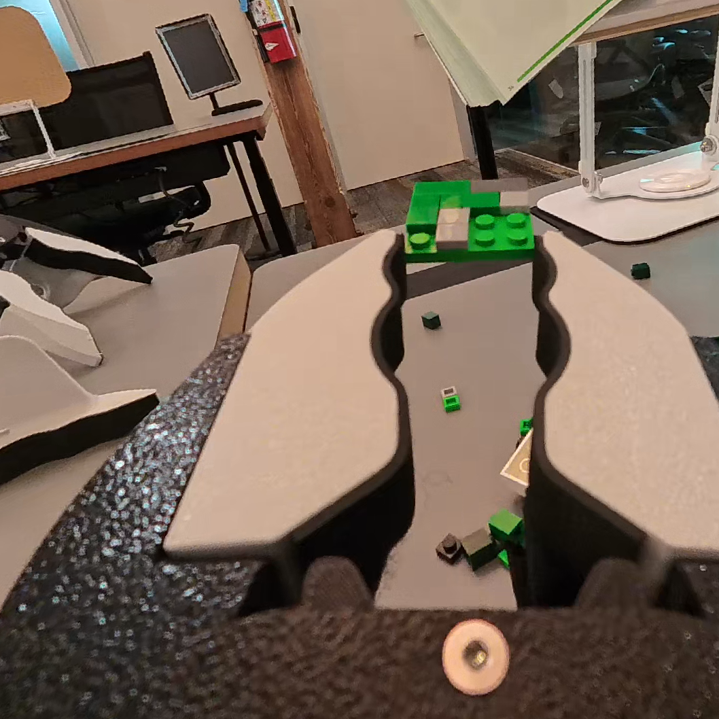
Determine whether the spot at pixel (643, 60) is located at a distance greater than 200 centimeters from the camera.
Yes
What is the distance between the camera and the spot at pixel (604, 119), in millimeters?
Roughly 2817 millimeters.
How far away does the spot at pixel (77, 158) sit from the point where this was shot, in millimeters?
It's about 1484 millimeters away.
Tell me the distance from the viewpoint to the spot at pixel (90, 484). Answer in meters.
The spot at pixel (90, 484) sits about 0.081 meters away.
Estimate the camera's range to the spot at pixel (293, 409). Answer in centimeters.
I'd estimate 8.5 centimeters.
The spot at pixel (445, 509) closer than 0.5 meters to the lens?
Yes
